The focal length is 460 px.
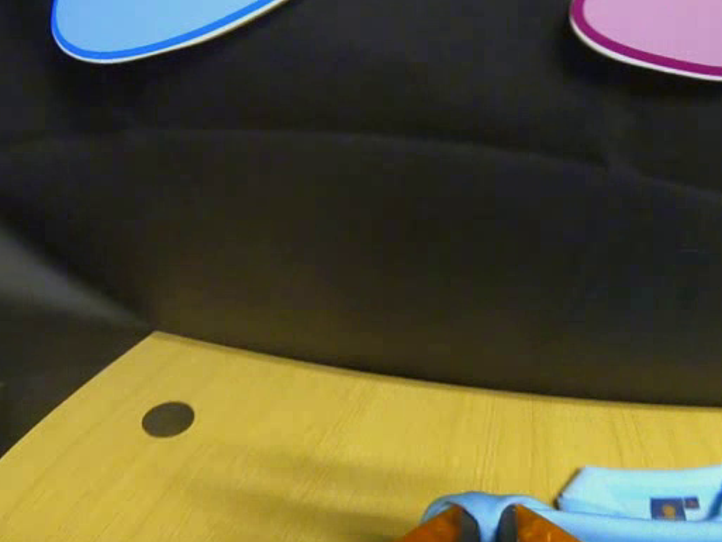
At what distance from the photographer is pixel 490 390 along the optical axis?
37.5 centimetres

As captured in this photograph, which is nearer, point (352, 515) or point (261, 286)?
point (352, 515)

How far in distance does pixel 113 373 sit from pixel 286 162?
0.32m

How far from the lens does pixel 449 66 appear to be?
0.22 meters

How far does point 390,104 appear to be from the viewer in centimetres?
24.0

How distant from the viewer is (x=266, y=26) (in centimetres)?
23.1

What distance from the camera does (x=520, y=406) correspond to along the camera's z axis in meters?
0.35

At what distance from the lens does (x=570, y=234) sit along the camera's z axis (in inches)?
9.99

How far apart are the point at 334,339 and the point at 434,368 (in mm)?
89

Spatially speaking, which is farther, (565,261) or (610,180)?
(565,261)

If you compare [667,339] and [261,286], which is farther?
[261,286]

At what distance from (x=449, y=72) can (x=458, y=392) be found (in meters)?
0.29

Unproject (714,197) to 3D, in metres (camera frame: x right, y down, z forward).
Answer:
(0.206, -0.057, 0.206)

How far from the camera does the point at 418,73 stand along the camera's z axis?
8.90 inches

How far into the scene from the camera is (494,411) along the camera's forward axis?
348 mm

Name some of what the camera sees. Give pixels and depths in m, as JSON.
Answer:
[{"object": "black cloth wall", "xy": [467, 242], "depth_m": 0.280}]

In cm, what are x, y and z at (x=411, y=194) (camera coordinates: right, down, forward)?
(2.9, -5.3, 27.0)

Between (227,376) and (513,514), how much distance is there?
345 mm
